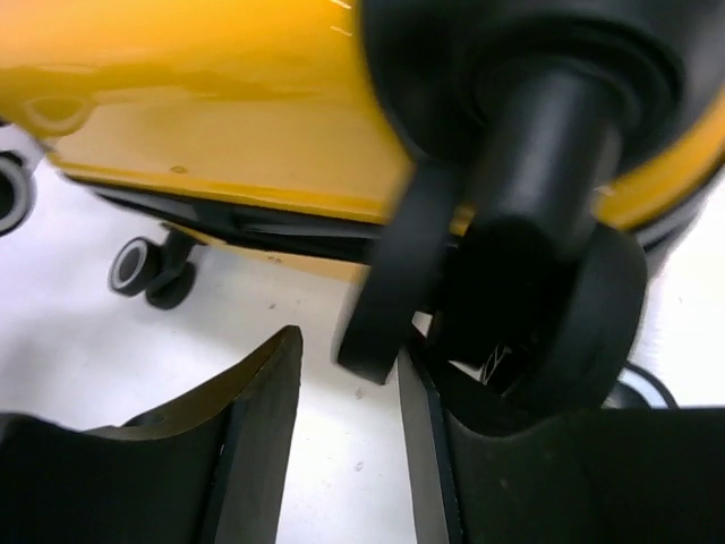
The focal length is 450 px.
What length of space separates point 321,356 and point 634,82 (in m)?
0.266

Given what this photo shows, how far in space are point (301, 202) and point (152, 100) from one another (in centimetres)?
7.3

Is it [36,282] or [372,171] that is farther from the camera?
[36,282]

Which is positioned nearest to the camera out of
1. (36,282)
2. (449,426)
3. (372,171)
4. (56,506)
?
(56,506)

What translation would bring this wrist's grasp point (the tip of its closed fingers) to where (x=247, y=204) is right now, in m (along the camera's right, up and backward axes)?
(-0.054, 0.055, -0.077)

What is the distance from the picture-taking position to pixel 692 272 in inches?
9.66

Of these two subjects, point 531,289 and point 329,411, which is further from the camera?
point 329,411

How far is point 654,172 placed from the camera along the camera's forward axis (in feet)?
0.422

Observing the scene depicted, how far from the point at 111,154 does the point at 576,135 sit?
233mm

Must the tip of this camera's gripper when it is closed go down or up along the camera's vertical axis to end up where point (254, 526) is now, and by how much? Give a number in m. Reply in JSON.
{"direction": "down", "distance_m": 0.029}

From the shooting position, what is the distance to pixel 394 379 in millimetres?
295

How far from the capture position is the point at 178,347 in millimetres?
390

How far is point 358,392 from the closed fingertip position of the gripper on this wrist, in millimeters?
164

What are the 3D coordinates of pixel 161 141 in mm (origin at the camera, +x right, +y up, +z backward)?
(-95, 62, -207)

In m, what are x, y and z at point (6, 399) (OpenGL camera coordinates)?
(-0.376, -0.130, -0.464)

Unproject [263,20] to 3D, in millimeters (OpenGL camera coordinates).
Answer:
(-32, 79, -138)

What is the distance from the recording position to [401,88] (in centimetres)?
12.0

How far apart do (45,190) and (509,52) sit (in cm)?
69.7

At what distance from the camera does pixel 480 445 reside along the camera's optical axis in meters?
0.042

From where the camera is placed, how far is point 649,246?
0.522 feet

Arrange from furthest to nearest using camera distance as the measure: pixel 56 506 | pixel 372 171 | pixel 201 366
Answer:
pixel 201 366
pixel 372 171
pixel 56 506

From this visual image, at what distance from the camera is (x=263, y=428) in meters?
0.092

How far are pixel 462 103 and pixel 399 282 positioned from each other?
0.051 meters

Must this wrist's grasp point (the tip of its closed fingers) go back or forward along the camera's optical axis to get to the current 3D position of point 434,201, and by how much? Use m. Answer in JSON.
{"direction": "back", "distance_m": 0.040}

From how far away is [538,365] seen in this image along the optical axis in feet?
0.349

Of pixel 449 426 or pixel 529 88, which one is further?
pixel 529 88

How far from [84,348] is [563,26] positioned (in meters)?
0.492
